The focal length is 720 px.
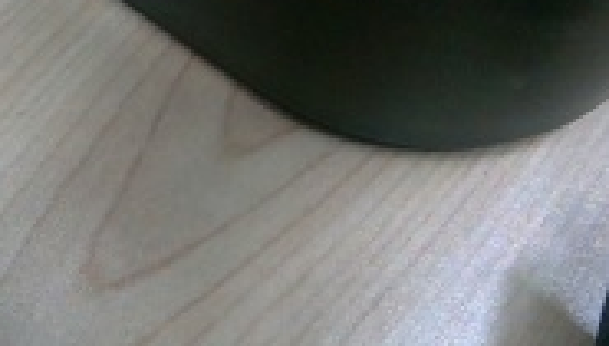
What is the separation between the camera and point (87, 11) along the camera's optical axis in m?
0.114

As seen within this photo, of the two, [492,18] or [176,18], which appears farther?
[176,18]

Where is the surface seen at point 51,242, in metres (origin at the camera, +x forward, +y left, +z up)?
(0.096, 0.036, -0.010)

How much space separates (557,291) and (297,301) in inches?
1.42

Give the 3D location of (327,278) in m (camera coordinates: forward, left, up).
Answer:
(0.101, -0.003, -0.015)

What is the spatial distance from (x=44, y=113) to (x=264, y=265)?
0.041 metres

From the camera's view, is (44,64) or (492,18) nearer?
(492,18)

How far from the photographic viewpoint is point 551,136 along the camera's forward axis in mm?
117

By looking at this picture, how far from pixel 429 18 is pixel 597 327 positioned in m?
0.050

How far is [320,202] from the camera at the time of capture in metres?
0.106

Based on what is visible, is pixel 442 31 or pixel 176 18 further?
pixel 176 18

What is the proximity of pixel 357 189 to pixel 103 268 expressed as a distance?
38 mm

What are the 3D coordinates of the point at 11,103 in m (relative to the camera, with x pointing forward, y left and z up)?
(0.104, 0.045, 0.011)

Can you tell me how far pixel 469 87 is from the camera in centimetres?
9.6

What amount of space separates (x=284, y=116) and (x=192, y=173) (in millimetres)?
17

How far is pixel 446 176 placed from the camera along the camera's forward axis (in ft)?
0.363

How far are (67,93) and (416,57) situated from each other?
0.052 metres

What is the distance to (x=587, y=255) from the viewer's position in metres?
0.109

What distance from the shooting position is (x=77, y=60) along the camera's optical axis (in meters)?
0.110

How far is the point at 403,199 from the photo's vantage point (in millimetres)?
108

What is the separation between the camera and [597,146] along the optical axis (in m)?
0.117
